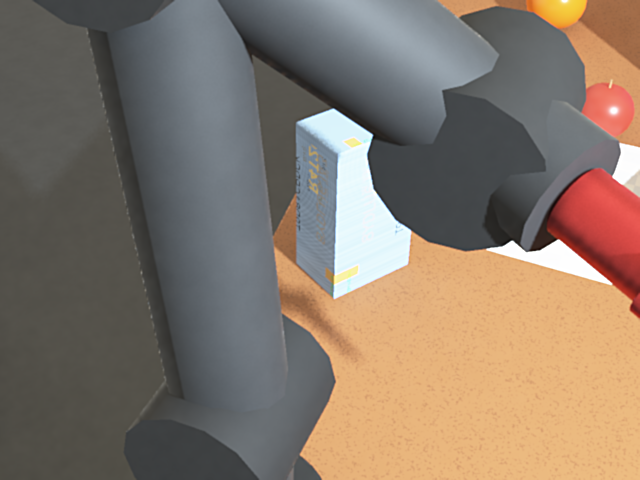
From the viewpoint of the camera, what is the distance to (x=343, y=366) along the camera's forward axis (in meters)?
0.85

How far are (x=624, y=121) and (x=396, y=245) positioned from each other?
1.203 ft

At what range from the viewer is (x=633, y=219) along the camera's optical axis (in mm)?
483

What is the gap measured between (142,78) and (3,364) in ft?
5.07

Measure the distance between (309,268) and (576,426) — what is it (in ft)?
0.97

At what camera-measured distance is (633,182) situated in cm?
108.2

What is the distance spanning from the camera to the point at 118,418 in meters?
1.75

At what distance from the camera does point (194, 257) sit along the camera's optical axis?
50.1 centimetres

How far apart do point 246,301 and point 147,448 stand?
131mm

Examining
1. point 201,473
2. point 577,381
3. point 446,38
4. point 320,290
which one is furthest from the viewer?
point 320,290

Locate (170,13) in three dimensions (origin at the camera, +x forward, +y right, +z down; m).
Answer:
(0.420, -0.066, -0.100)

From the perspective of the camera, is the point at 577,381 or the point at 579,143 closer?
the point at 579,143

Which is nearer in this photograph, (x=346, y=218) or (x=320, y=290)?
(x=346, y=218)

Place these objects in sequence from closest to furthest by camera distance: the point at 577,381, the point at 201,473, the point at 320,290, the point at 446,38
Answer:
the point at 446,38, the point at 201,473, the point at 577,381, the point at 320,290

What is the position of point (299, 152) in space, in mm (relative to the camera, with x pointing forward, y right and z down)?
(873, -19, -81)

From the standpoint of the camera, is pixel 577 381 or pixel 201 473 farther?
pixel 577 381

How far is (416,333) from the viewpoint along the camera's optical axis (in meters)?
0.89

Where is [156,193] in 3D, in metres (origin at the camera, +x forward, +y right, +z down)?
(0.480, -0.083, -0.024)

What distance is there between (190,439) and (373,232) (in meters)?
0.38

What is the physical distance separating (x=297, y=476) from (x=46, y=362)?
1260 mm

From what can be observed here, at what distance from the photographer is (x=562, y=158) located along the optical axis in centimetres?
48.9

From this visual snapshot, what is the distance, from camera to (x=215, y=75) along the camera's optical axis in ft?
1.47

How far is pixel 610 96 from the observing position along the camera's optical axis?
1113 millimetres
